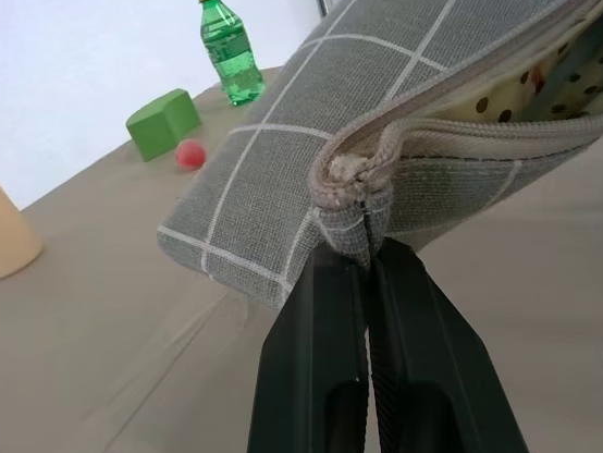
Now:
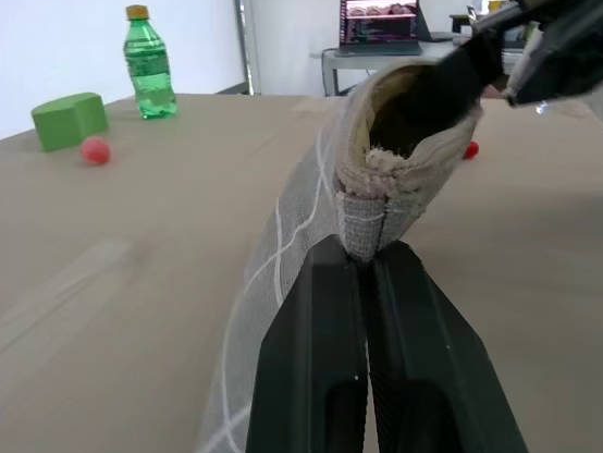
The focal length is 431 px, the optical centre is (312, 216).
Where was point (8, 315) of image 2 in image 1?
[125, 376]
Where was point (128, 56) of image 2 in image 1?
[207, 41]
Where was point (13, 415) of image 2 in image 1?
out of view
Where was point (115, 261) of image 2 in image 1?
[226, 296]
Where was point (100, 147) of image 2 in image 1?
[194, 149]
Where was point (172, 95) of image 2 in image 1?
[258, 73]
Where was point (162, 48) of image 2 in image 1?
[239, 25]
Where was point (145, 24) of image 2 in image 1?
[217, 2]
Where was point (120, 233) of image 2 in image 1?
hidden
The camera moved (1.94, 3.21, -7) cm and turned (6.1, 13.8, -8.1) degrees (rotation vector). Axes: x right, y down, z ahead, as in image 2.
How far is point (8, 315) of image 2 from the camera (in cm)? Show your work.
In image 1: (125, 376)
Lens distortion: small
With the camera's turn undone = (125, 376) rotated by (-6.1, -13.8, 8.1) degrees = (-60, 420)
Shift in y = 420 - 315 = 105 px
Pixels from centre = 420 - 216 = 204 px
Depth = (focal length × move down - pixels from centre × move ahead) / shift = (431 × 3.21 - 204 × (-7)) / 105 = (1383.51 - (-1428)) / 105 = 2811.51 / 105 = 26.8 cm
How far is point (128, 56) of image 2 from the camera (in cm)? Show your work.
In image 1: (207, 41)
Lens distortion: small
With the camera's turn undone = (207, 41) rotated by (-6.1, -13.8, 8.1) degrees = (120, 59)
Shift in x = 120 - 128 = -8 px, too small to triangulate
Depth by eye ≈ 63.0 cm
